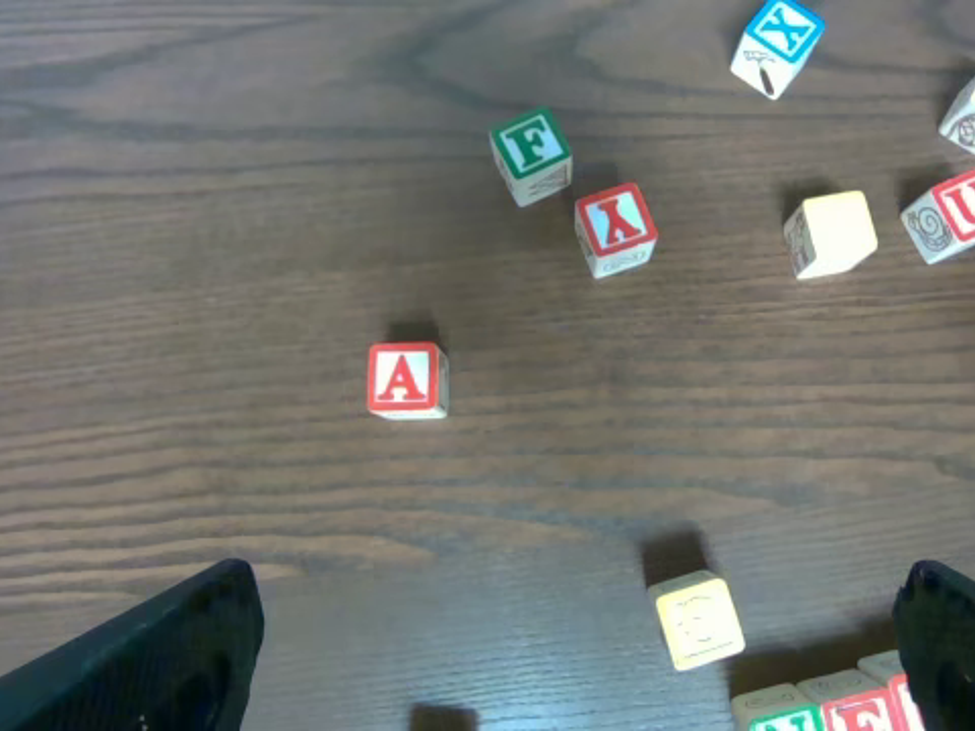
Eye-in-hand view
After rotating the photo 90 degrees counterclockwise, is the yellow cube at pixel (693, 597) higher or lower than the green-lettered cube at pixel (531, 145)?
Higher
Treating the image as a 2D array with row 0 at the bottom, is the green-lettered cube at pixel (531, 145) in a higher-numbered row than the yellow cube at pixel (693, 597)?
Yes
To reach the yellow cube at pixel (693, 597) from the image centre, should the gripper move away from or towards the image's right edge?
Towards
